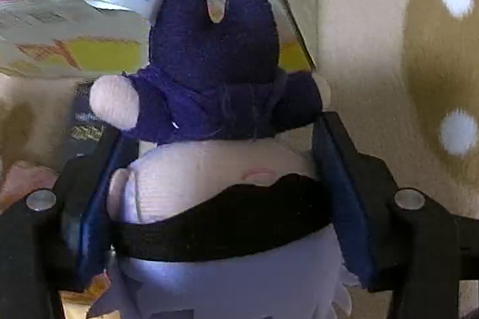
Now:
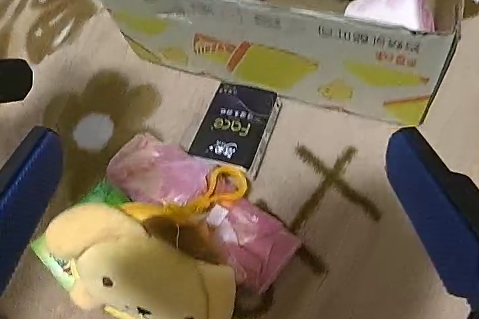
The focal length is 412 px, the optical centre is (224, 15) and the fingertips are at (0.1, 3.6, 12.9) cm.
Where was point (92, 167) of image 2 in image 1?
out of view
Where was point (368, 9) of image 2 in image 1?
out of view
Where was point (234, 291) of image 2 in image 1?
out of view
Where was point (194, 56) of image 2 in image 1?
[38, 63]
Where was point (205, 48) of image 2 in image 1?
[37, 54]
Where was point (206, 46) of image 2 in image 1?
[35, 52]
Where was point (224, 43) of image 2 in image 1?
[43, 46]
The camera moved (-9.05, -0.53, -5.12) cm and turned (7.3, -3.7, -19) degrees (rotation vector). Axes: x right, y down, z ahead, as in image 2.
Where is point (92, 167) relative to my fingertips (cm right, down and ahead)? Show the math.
Same point in image 1: out of view, so can't triangulate
Depth: about 27.8 cm
Right of the camera: about -9.7 cm
Down from the camera: about 11.2 cm
From the fingertips = (right, down, depth) - fingertips = (-9.7, 11.2, 27.8) - (0.1, 3.6, 12.9) = (-9.8, 7.6, 14.9) cm
Would the fingertips close on that exact spot? no
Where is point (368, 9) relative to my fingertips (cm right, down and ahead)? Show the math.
Same point in image 1: out of view, so can't triangulate
Depth: about 24.0 cm
Right of the camera: about 8.8 cm
Down from the camera: about -0.4 cm
From the fingertips = (right, down, depth) - fingertips = (8.8, -0.4, 24.0) - (0.1, 3.6, 12.9) = (8.7, -4.0, 11.1) cm
Would the fingertips close on that exact spot? no
